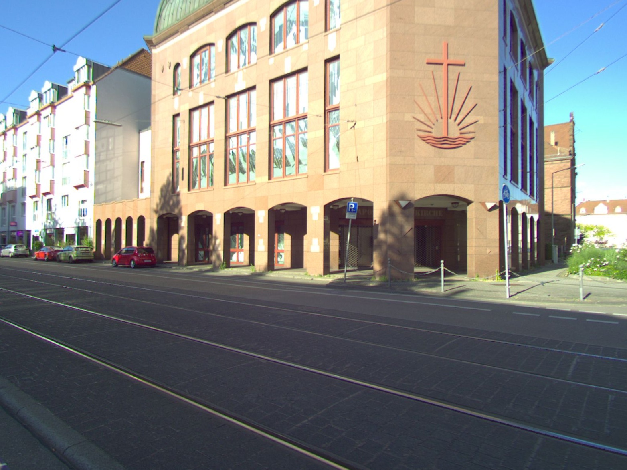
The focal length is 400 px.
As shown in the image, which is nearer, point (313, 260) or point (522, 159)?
point (313, 260)

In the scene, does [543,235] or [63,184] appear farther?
[63,184]

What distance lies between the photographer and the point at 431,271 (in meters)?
26.1

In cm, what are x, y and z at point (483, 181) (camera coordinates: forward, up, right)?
(1794, 224, 733)

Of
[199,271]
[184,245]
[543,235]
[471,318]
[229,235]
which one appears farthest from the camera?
[543,235]

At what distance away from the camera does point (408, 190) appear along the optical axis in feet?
56.8

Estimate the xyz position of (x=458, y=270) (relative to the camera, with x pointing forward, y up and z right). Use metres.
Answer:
(24.35, -2.05, 8.49)

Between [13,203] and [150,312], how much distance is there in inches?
1965

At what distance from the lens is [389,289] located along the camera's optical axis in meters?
17.1

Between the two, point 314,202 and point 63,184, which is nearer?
point 314,202

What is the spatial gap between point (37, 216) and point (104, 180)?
14.0 meters

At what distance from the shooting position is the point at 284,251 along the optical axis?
24.8m

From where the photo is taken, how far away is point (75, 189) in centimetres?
3596

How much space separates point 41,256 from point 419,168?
1673 inches

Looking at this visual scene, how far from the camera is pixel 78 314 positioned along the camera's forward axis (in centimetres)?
1046

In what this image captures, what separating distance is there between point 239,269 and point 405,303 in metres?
15.9

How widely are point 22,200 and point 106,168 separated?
2003 centimetres

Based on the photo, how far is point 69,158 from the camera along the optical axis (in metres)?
38.0

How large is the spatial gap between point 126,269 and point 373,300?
61.4 ft

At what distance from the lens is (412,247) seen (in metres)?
17.3

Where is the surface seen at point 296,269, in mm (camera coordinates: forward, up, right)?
(24239, -2044, -1055)

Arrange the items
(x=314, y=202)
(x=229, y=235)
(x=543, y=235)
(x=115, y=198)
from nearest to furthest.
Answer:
(x=314, y=202) → (x=229, y=235) → (x=543, y=235) → (x=115, y=198)

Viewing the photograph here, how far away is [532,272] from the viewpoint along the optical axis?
27.6m
